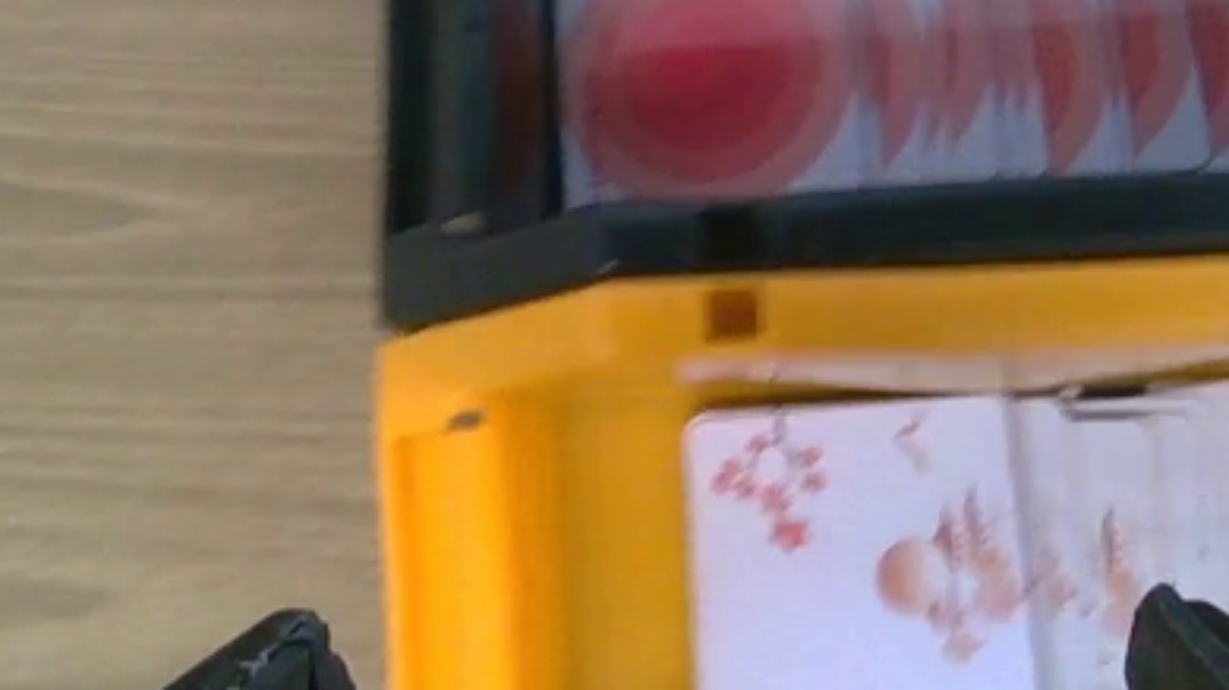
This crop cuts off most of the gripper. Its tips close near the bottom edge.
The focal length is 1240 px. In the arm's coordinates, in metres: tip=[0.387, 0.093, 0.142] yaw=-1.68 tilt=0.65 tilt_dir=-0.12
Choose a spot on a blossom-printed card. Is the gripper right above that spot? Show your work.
Blossom-printed card: pixel (861, 590)
Spot straight below the gripper: (737, 580)
Gap right in the image ≈ 0.021 m
Gap up in the image ≈ -0.002 m
Image right, in the arm's axes = (cos(yaw), sin(yaw)) = (cos(-1.68), sin(-1.68)) = (-0.109, -0.994)
Image up, in the arm's axes = (-sin(yaw), cos(yaw)) = (0.994, -0.109)
Move = gap right × image right + gap up × image up = 0.021 × (-0.109, -0.994) + (-0.002) × (0.994, -0.109) = (-0.004, -0.021) m
Target = tip + move = (0.387, 0.093) + (-0.004, -0.021) = (0.383, 0.072) m
Distance to move = √((-0.004)² + (-0.021)²) = 0.021 m
Lined up (within 0.02 m)? 0.021 ≥ 0.02, so no
